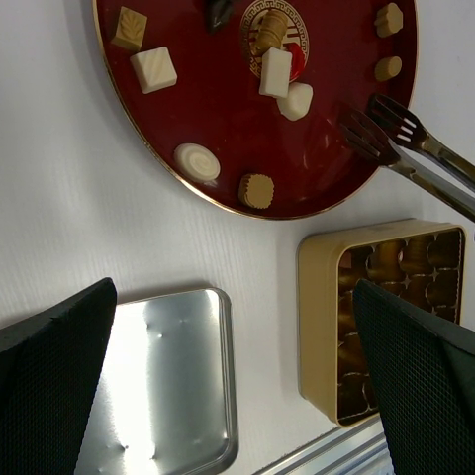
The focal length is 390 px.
Hey, can you tell whether the red plate at (214, 109) is left or right of the gripper in this picture? left
If the robot moves its gripper to the left, does the gripper head away from the white square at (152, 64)? (Y/N) N
